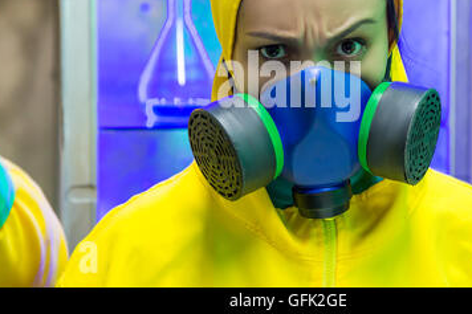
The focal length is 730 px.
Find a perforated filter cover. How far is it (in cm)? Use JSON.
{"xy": [422, 137], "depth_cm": 69.0}
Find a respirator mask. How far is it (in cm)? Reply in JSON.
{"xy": [316, 138], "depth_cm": 69.0}
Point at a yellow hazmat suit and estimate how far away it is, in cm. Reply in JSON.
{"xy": [287, 237], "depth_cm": 72.2}
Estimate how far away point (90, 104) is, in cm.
101.7
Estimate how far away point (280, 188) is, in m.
0.756
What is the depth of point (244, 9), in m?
0.713
